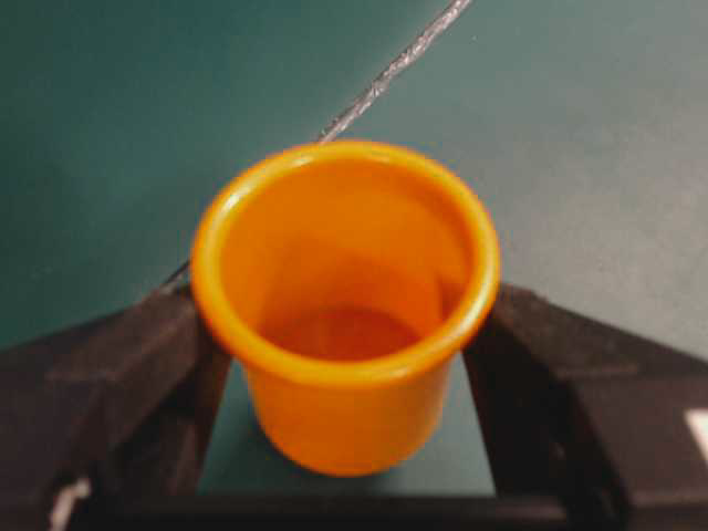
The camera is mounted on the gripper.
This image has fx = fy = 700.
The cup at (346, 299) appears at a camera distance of 168 mm.
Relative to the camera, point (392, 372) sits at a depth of 115 mm.
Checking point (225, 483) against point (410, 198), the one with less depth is point (410, 198).
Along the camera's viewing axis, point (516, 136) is 248 mm out.
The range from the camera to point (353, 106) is 257 mm.
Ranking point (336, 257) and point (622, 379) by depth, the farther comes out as point (336, 257).
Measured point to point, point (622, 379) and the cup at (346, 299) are 88 mm apart.
